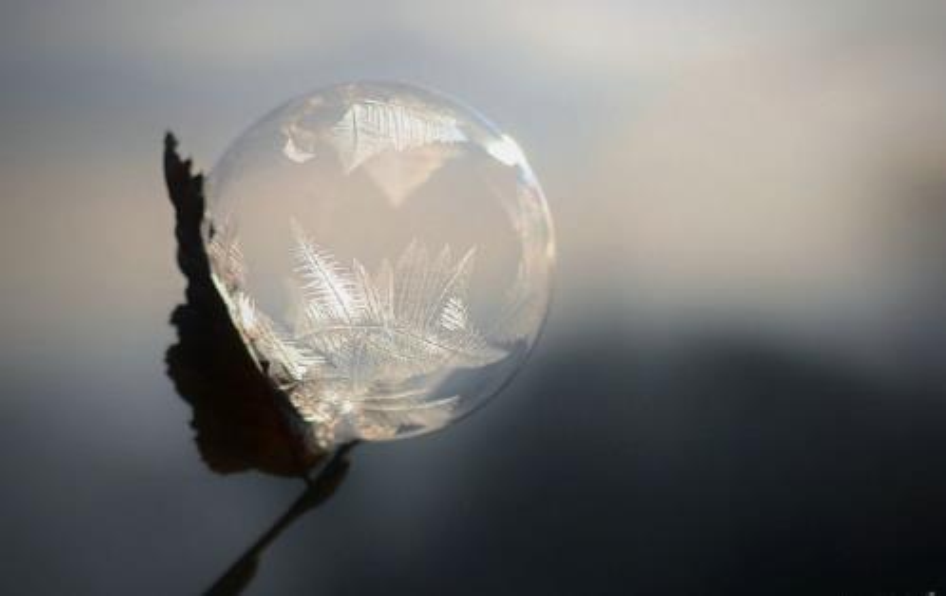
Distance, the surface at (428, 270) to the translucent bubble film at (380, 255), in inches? Roughly 0.2 in.
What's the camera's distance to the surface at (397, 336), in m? Roughly 0.184 m.
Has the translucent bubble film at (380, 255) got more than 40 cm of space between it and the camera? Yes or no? No.
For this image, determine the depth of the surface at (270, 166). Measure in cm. Roughly 18.1 cm.
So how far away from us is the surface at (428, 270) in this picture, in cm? Roughly 18.4 cm.
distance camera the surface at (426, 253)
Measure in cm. Roughly 18.3 cm.
